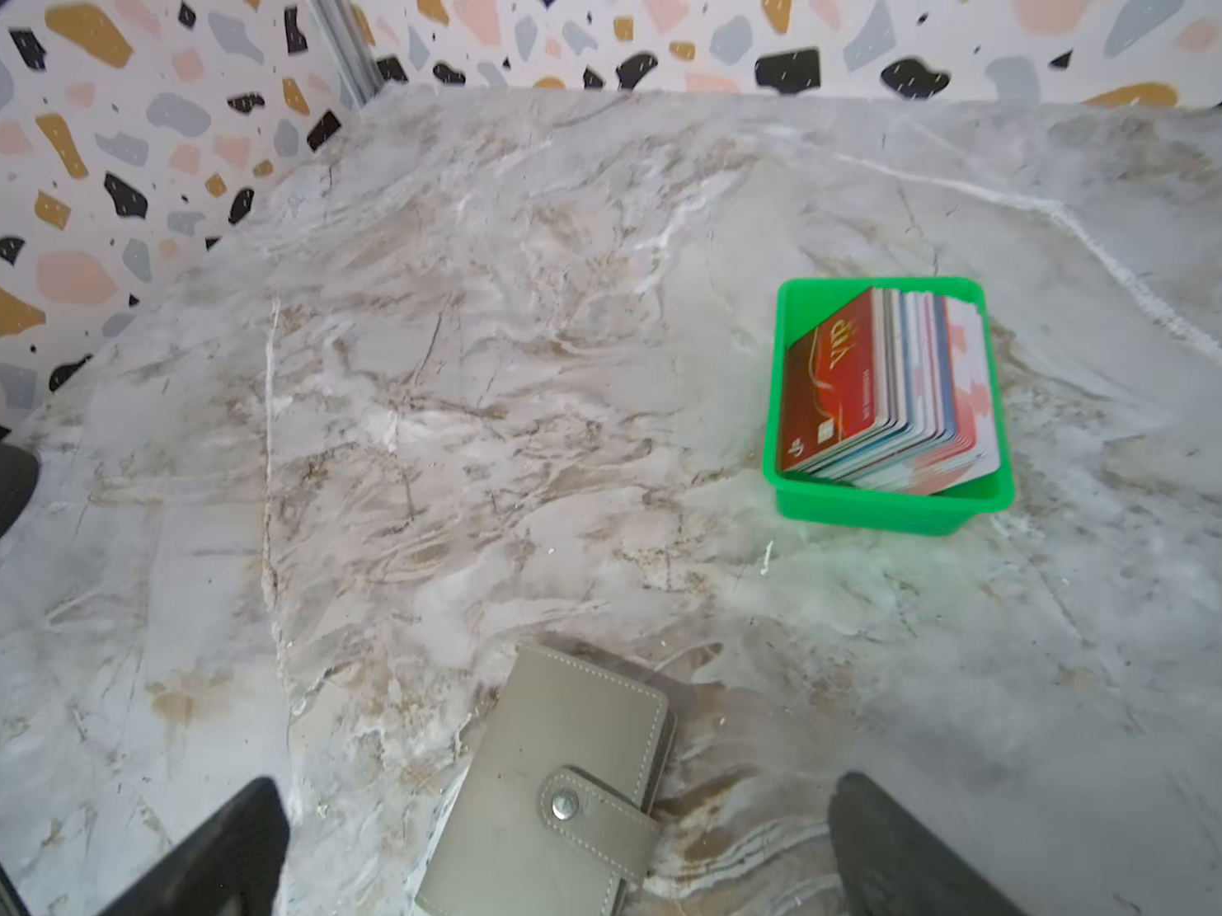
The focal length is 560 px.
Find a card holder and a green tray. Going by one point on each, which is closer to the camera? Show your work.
Card holder: pixel (547, 839), depth ~ 22.0 cm
Green tray: pixel (828, 503), depth ~ 25.3 cm
Compare the depths: 22.0 < 25.3
Closer: card holder
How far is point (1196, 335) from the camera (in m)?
0.279
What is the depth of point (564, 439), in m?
0.340
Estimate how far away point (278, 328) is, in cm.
47.3
